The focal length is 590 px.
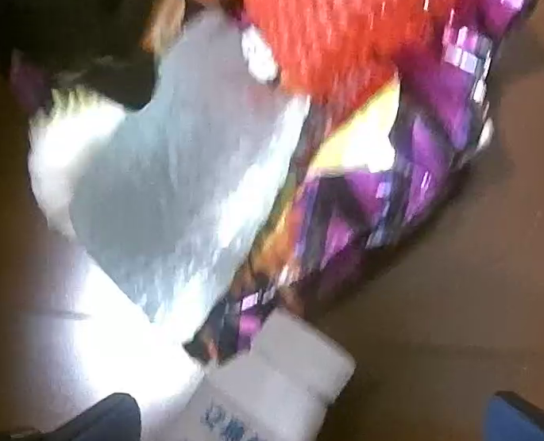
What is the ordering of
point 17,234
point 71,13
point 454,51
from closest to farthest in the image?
point 71,13, point 454,51, point 17,234

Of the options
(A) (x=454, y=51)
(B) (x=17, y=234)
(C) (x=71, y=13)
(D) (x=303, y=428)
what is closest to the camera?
(C) (x=71, y=13)

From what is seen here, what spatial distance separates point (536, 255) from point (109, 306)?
0.665ft

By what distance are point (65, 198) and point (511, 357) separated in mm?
196

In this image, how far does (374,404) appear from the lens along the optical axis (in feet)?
0.768

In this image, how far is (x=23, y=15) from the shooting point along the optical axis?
0.097m

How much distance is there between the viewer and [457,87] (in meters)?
0.231

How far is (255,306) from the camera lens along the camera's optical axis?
8.92 inches

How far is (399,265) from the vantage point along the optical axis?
0.250m

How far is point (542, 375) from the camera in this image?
224mm

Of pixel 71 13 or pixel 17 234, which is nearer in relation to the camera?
pixel 71 13

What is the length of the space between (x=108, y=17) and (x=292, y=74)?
12.6cm

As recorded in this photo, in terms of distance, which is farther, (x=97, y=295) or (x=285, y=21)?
(x=97, y=295)

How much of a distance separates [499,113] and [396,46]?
2.80 inches

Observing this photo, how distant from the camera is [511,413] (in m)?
0.107

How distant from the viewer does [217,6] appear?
241mm

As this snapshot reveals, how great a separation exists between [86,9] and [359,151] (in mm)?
144

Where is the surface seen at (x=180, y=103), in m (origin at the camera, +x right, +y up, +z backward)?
(-0.037, 0.047, -0.230)

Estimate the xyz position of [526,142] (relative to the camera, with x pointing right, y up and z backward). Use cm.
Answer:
(11.8, 3.8, -25.6)

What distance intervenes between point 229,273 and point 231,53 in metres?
0.089

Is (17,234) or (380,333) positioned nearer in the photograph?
(380,333)

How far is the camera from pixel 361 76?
22.8cm

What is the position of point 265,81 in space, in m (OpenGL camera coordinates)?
(-0.003, 0.056, -0.233)
